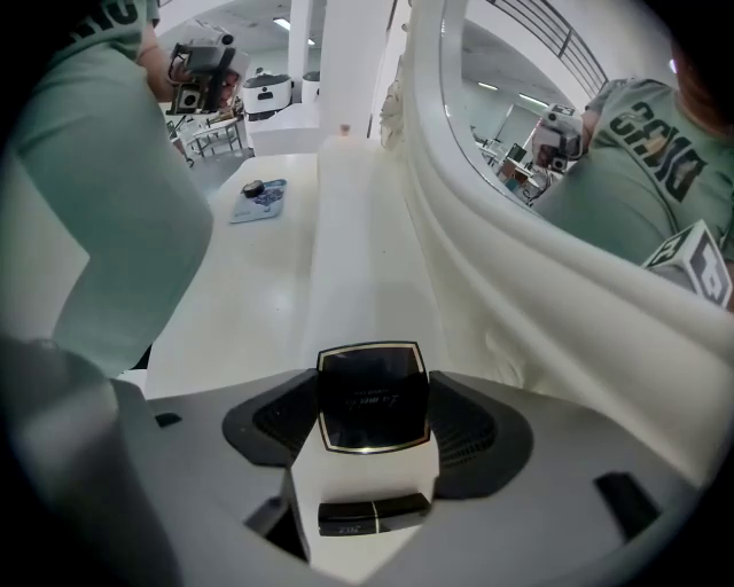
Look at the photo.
Query: Need depth of the spot at pixel (354,174) from the camera.
Result: 25.4 centimetres
Query: how much farther is the spot at pixel (344,140) compared to the spot at pixel (267,357)
Result: 14.0 centimetres
Query: Need depth of the spot at pixel (369,327) from the camera.
Result: 14.4 centimetres
Query: Between the spot at pixel (275,208) and the spot at pixel (483,284), which is further from where the shot was taken?
Result: the spot at pixel (275,208)
Query: What is the distance between the camera and the spot at pixel (416,185)?
Result: 15.3 centimetres
Query: need distance the spot at pixel (483,284) to the spot at pixel (369,327)
Result: 9.2 centimetres
Query: Estimate the distance that separates the spot at pixel (344,140) and the spot at pixel (354,174).
Result: 18.5 centimetres
Query: Estimate the distance that separates the spot at pixel (275,208) and the spot at pixel (416,185).
Result: 29.8 centimetres
